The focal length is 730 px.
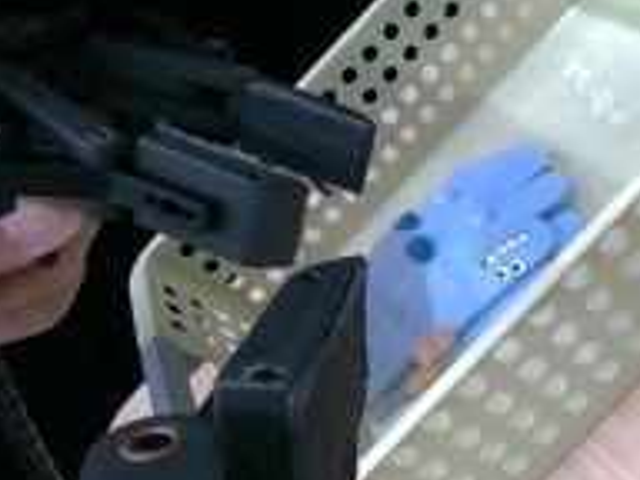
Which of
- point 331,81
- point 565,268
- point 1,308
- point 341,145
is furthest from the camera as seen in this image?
point 331,81

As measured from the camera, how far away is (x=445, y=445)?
21.7cm

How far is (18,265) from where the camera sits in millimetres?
239

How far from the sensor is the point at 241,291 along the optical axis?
400 millimetres

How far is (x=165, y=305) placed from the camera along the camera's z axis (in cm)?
35.9

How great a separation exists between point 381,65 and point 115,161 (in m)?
0.213

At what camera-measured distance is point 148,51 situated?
0.232 metres

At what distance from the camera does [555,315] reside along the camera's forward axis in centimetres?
20.6

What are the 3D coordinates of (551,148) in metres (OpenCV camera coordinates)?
(0.112, -0.045, 0.338)

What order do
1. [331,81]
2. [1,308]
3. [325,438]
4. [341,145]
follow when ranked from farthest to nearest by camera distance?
[331,81] > [1,308] > [341,145] > [325,438]

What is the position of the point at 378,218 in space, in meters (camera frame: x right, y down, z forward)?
(0.034, -0.012, 0.406)

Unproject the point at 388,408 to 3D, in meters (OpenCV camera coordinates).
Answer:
(0.030, 0.072, 0.311)

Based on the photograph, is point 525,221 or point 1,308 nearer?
point 1,308

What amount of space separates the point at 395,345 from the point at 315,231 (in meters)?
0.112

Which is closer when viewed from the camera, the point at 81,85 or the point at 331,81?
the point at 81,85

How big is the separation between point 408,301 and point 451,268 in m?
0.024

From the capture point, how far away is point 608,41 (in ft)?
1.141

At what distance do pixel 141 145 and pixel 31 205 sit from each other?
0.193 ft

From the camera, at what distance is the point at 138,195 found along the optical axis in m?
0.183

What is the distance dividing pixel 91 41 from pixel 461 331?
0.560 feet

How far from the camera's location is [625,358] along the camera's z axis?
9.07 inches

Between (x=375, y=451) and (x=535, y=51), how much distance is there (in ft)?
0.861

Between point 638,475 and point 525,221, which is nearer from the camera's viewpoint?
point 638,475
